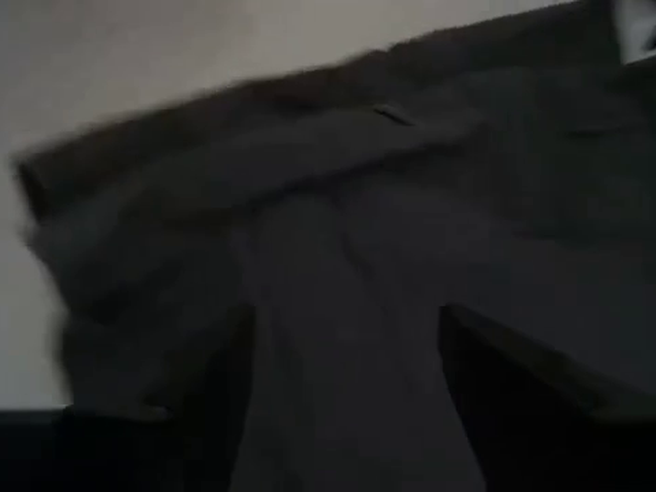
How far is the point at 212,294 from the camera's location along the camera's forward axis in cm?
22.9

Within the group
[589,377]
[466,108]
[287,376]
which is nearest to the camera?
[589,377]

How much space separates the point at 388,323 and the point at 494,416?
0.162 metres

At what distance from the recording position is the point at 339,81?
0.305 metres

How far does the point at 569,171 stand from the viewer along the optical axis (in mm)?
322

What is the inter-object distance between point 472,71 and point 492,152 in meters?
0.072

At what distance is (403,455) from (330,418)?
41mm

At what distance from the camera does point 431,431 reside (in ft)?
0.743

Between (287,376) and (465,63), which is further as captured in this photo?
(465,63)

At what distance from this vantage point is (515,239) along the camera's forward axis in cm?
29.1

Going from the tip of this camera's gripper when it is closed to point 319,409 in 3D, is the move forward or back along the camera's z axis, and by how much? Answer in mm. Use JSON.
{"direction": "forward", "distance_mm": 110}

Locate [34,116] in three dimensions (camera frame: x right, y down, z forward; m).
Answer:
(-0.166, -0.073, 0.246)

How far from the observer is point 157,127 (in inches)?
10.02

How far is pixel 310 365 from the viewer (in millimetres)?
227

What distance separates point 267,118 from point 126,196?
0.099 m

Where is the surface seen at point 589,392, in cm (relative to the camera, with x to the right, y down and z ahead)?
(3.8, 2.1, 6.4)

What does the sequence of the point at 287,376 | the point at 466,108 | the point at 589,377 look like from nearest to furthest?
the point at 589,377 < the point at 287,376 < the point at 466,108

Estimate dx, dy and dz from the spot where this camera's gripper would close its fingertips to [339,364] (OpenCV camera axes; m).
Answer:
(-0.002, 0.041, 0.121)

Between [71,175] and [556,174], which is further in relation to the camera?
[556,174]

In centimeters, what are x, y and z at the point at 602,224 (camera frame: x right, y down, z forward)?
(19.0, -1.5, 30.9)

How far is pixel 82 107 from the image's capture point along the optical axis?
25.5cm

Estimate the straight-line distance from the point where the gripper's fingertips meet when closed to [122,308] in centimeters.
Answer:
15.2

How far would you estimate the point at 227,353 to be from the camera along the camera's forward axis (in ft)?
0.263

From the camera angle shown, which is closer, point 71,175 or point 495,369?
point 495,369

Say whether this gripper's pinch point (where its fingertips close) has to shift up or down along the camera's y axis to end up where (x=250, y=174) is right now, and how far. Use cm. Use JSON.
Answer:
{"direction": "up", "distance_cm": 6.1}

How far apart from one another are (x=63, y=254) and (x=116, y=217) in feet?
0.100
